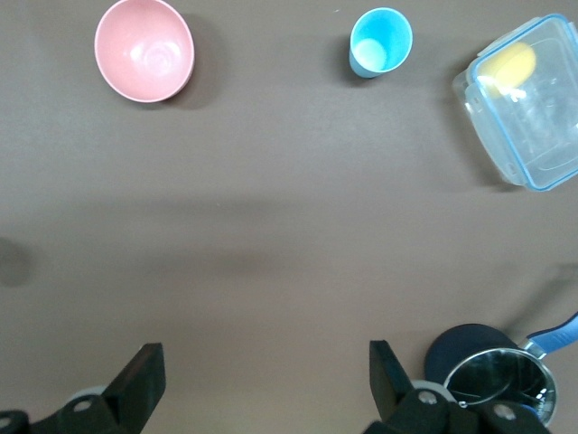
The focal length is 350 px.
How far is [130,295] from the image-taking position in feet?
1.931

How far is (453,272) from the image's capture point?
22.36 inches

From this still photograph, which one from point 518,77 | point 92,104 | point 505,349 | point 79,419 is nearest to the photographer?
point 79,419

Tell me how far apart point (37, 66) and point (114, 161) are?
7.00 inches

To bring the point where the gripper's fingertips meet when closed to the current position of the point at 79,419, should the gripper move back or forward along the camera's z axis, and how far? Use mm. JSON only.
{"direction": "back", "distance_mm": 67}

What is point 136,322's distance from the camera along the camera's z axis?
0.597 meters

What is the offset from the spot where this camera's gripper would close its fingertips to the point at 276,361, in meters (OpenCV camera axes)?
(-0.014, 0.187, 0.440)

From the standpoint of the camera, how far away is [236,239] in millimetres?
566

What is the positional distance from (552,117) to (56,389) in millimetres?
910

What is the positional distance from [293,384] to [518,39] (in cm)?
62.2

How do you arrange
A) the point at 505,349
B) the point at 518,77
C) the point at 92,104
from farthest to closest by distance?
the point at 92,104
the point at 505,349
the point at 518,77

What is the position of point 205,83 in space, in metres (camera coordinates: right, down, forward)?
(-0.129, -0.203, 0.525)

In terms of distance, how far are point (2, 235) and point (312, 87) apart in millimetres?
561

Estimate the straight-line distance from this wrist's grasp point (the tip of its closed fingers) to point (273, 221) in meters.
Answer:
0.400

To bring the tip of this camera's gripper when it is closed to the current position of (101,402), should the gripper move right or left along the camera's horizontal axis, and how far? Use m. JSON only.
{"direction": "left", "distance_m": 0.047}

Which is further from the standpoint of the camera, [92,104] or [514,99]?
[92,104]

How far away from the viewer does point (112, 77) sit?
1.579ft

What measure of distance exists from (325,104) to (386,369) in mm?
463

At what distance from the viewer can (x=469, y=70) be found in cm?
45.1

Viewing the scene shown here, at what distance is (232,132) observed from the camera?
0.537 metres

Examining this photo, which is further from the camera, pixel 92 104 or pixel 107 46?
pixel 92 104

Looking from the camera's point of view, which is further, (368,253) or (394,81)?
(368,253)

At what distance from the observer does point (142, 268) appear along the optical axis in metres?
0.579

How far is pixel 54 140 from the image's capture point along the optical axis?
0.546 metres

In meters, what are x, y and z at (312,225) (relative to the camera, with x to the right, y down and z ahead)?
(0.033, 0.011, 0.559)

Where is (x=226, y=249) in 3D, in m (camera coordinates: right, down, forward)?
(-0.106, 0.050, 0.570)

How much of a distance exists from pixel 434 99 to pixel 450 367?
1.315 ft
